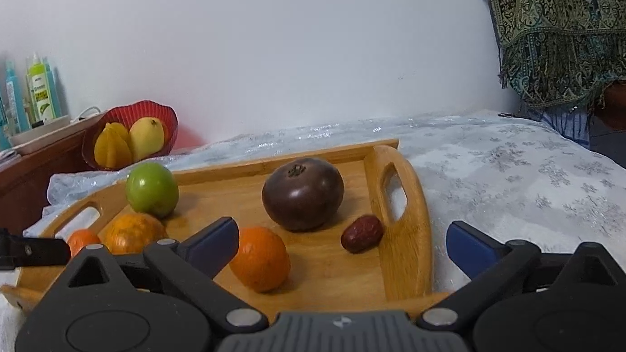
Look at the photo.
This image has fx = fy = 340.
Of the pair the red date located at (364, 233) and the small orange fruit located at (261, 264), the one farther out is the red date.
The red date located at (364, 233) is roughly 2.1 centimetres across.
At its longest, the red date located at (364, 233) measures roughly 3.1 centimetres.
